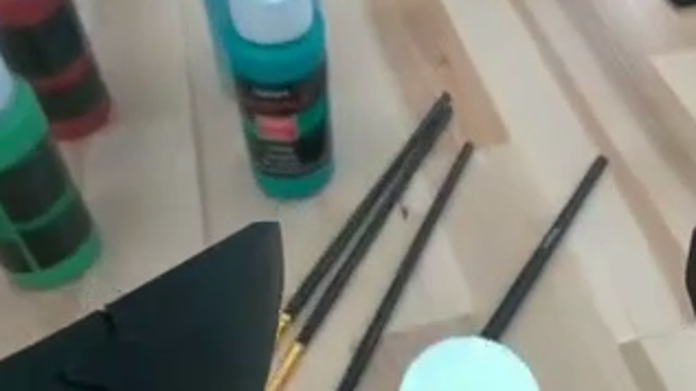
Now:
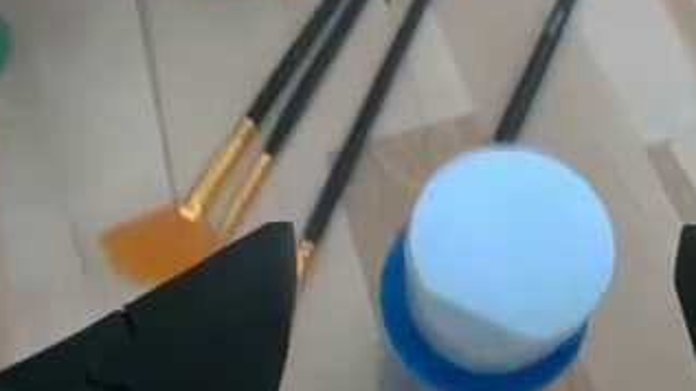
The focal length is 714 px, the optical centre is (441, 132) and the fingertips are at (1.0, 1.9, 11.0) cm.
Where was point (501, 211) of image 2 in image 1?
[466, 381]
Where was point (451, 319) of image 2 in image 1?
out of view
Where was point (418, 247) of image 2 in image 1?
out of view
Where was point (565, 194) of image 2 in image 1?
[512, 369]
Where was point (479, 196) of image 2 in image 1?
[452, 371]
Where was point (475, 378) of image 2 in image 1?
out of view
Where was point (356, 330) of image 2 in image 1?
out of view
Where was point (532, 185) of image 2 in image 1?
[486, 359]
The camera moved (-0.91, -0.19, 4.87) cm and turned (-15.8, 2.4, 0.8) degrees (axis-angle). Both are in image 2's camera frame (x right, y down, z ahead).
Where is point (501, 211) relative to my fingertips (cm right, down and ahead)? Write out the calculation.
Match in image 1: (466, 381)
Lens distortion: small
Corrected for the turn = (466, 381) rotated by (15.8, -2.4, -0.8) degrees = (437, 174)
Parallax in x = 437 − 501 = -64 px
Pixels from centre = 437 − 441 = -4 px
Depth = (focal length × move right − pixels from centre × move ahead) ÷ parallax = (714 × (-0.91) − (-4) × 4.87) ÷ (-64) = (-649.74 − (-19.48)) ÷ (-64) = -630.26 ÷ (-64) = 9.8 cm
Right of the camera = (x − centre x) × depth ÷ focal length = (501 − 441) × 9.8 ÷ 714 = 0.8 cm
Down from the camera = (y − centre y) × depth ÷ focal length = (211 − 132) × 9.8 ÷ 714 = 1.1 cm
Offset = (right, down, depth) − fingertips = (0.8, 1.1, 9.8) − (1.0, 1.9, 11.0) = (-0.2, -0.8, -1.2) cm
Between the fingers? maybe
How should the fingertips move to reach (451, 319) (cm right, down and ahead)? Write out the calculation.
Match in image 1: out of view, so can't triangulate
Estimated depth ≈ 9.1 cm
Right of the camera = (x − centre x) × depth ÷ focal length = (451 − 441) × 9.1 ÷ 714 = 0.1 cm
Down from the camera = (y − centre y) × depth ÷ focal length = (319 − 132) × 9.1 ÷ 714 = 2.4 cm
Offset = (right, down, depth) − fingertips = (0.1, 2.4, 9.1) − (1.0, 1.9, 11.0) = (-0.9, 0.5, -1.9) cm
Between the fingers? yes
